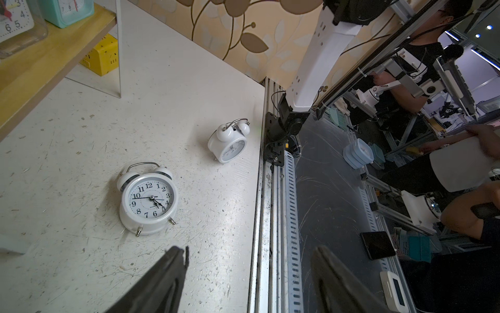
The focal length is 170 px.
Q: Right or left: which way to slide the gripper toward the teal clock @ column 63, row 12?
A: Left.
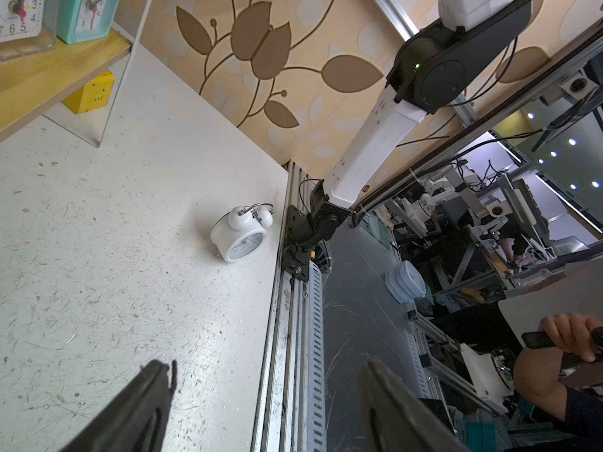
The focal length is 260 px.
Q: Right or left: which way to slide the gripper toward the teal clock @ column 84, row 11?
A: Left.
